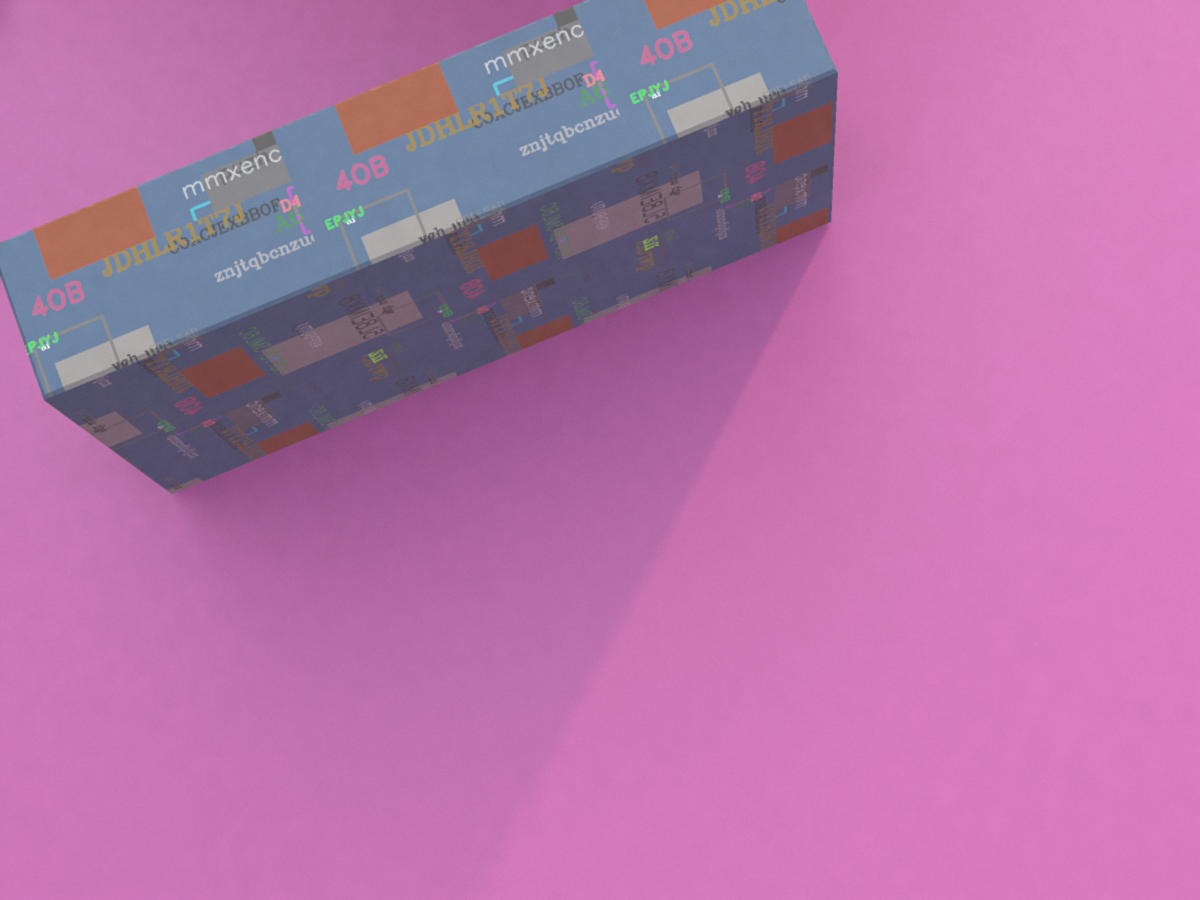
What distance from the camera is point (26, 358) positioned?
564mm

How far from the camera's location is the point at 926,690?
525 millimetres

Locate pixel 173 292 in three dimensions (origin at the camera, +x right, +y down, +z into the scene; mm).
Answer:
(-89, -33, 460)

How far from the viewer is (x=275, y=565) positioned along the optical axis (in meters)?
0.55

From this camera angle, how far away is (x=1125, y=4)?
0.56 metres

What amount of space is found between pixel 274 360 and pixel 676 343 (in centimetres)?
10.9

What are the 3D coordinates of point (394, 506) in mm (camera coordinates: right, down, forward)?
(-51, 14, 547)

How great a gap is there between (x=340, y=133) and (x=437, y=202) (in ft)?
0.09

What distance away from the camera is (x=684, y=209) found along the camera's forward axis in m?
0.50

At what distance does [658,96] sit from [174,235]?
105mm

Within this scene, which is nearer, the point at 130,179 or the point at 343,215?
the point at 343,215

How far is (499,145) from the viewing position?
0.46 meters

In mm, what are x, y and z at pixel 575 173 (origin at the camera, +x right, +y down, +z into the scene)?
(-5, -57, 458)

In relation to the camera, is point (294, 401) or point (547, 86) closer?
point (547, 86)

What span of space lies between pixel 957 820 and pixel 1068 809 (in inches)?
1.02

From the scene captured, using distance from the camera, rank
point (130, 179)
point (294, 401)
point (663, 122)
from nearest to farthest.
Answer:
point (663, 122) < point (294, 401) < point (130, 179)

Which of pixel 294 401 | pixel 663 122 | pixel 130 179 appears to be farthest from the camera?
pixel 130 179

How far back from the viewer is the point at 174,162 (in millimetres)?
572

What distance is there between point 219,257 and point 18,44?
15.8 centimetres

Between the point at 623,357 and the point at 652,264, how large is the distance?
0.101 ft

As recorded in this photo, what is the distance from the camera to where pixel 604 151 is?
45.8 centimetres

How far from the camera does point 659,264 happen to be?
0.53 m

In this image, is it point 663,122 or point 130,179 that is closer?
point 663,122
